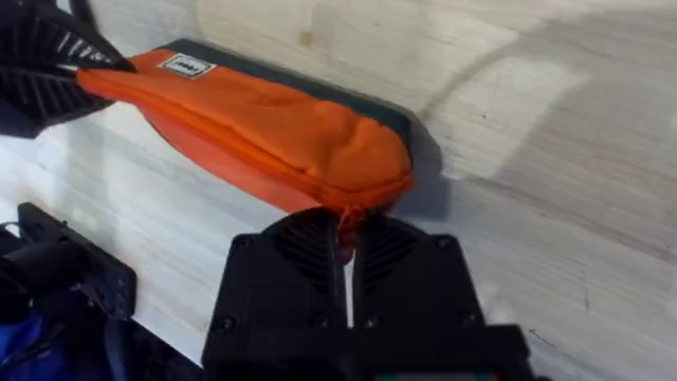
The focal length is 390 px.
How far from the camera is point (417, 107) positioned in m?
0.26

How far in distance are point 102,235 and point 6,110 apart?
24.3 cm

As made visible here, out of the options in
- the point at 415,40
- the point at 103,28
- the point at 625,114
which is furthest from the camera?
the point at 103,28

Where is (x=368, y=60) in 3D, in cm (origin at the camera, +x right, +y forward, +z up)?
(1.7, 26.1, 8.4)

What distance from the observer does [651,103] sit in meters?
0.20

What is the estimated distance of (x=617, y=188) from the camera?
0.722ft

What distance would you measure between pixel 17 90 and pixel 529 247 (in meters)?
0.33

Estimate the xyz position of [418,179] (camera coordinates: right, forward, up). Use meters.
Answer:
(0.052, 0.268, 0.004)

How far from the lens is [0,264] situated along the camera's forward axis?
1.277 feet

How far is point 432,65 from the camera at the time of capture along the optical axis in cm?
24.4

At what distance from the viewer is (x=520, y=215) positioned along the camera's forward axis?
24.6cm

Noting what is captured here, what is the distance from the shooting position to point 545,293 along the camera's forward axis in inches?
9.91

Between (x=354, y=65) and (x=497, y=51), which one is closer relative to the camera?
(x=497, y=51)

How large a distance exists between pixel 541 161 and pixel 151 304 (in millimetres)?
418

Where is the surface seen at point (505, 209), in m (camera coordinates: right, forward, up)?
(0.104, 0.249, -0.015)

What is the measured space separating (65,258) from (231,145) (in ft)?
1.19

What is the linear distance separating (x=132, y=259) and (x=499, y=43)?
1.367ft

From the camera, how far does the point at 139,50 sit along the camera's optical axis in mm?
345

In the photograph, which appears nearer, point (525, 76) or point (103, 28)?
point (525, 76)

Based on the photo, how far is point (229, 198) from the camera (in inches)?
13.59

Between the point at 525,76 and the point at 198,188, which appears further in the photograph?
the point at 198,188

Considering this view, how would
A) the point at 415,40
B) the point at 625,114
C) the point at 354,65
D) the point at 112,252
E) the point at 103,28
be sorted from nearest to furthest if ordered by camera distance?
the point at 625,114
the point at 415,40
the point at 354,65
the point at 103,28
the point at 112,252

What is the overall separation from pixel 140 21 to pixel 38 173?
10.22 inches
